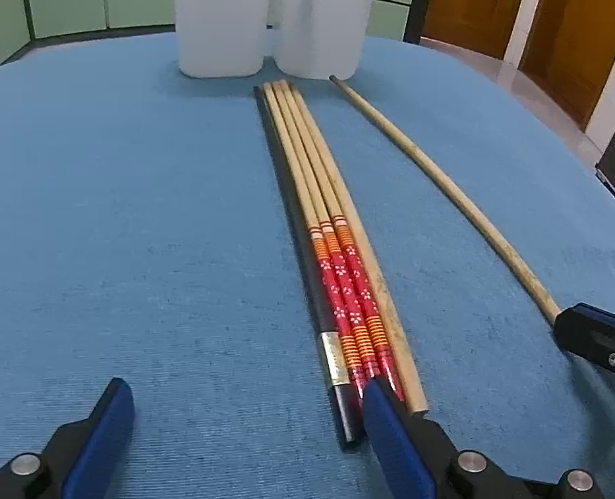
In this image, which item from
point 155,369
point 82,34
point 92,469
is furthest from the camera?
point 82,34

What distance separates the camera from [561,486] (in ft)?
0.22

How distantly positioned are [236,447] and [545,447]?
11.9 centimetres

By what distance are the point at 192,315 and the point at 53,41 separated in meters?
2.34

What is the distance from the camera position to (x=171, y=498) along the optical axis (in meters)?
0.10

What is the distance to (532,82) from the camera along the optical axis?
7.515ft

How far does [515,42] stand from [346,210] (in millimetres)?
3024

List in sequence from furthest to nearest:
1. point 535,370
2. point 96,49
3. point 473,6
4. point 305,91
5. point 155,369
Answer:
point 473,6 → point 96,49 → point 305,91 → point 535,370 → point 155,369

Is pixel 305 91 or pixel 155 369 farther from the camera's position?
pixel 305 91

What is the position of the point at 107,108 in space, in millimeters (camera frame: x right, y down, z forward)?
(-129, -97, 234)

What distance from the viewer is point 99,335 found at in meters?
0.13

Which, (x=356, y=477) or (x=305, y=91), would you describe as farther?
(x=305, y=91)

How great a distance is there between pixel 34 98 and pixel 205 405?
10.61 inches

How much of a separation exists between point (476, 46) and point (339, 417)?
3.02m

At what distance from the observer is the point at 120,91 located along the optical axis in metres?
0.25

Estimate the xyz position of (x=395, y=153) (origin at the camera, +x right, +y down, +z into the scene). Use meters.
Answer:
(0.055, -0.059, 0.240)

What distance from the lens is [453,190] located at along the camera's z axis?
0.710 feet

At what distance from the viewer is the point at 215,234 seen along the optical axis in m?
0.17

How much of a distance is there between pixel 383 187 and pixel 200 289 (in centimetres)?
11.5

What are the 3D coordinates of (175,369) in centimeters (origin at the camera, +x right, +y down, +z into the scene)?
(-4.3, 4.0, 12.5)

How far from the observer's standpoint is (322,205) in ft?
0.61

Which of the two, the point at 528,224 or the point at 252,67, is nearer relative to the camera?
the point at 528,224

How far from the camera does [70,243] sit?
152 millimetres
